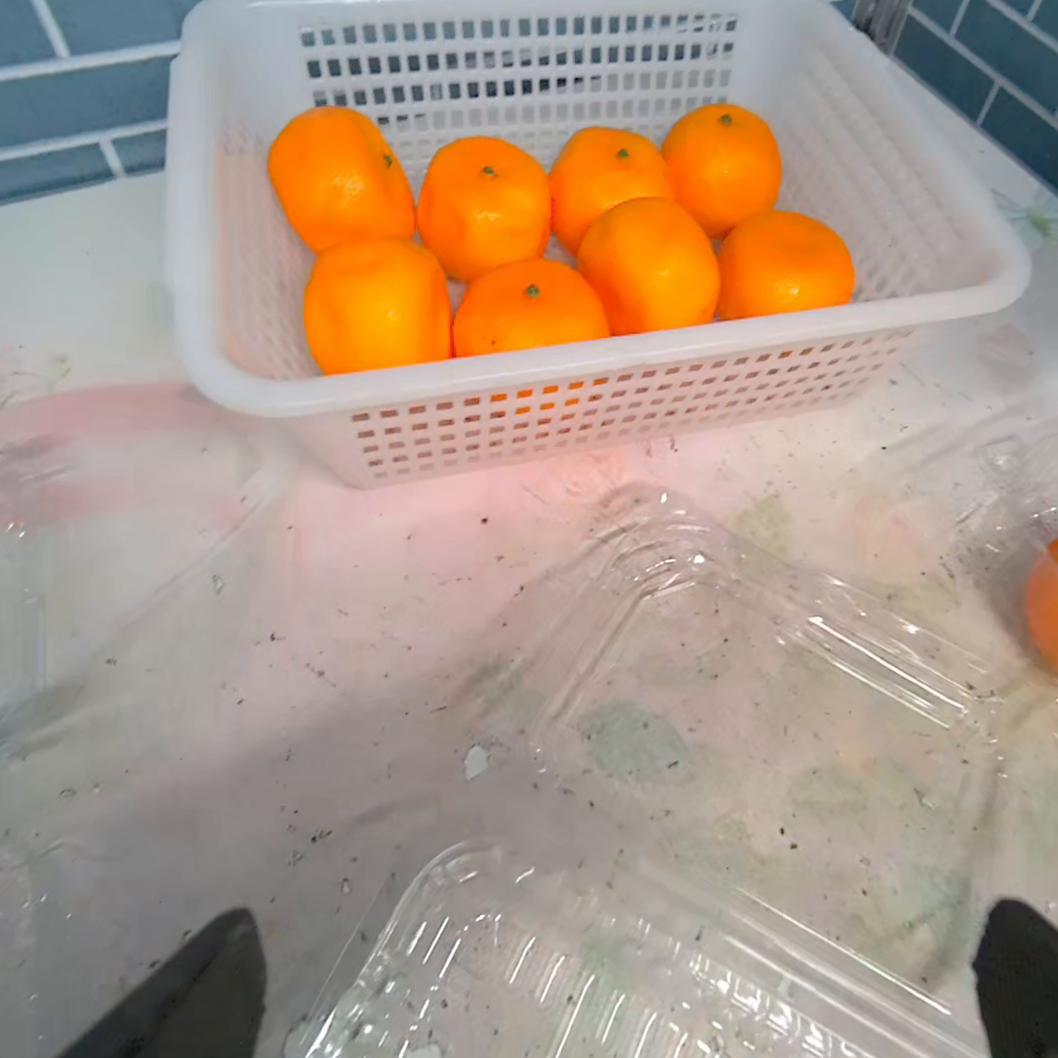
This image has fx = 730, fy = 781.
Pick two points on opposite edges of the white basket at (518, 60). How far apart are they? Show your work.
Actual size ~ 34.6 cm
Opposite edges: (168, 242), (995, 208)
Apparent size = sqrt((995 - 168)**2 + (242 - 208)**2) = 828 px
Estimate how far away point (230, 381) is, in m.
0.239
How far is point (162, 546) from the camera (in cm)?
31.9
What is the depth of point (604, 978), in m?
0.257
